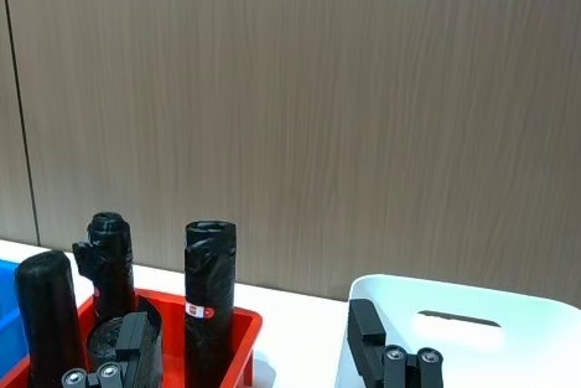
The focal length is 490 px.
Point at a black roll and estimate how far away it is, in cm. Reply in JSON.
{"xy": [211, 241], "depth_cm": 41.9}
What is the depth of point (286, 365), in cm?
50.6
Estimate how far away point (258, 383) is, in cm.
48.1
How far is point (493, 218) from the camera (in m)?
0.531
